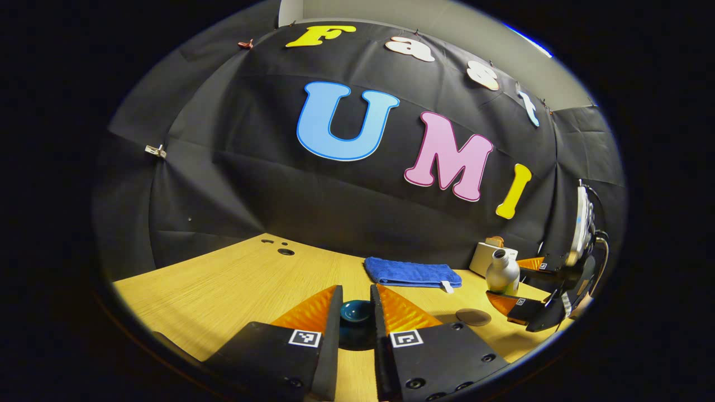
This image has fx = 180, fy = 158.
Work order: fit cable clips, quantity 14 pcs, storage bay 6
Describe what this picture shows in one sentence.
A fisheye view shows a gripper with orange fingers over a wooden table, with a few household items on it and colourful letters on a black cloth backdrop behind.

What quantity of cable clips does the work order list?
14 pcs

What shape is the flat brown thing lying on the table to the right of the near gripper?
It is round.

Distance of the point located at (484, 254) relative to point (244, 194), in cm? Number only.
109.0

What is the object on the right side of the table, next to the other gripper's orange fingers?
It is a white bottle or jug with a narrow neck.

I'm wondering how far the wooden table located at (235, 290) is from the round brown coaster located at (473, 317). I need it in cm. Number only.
48.2

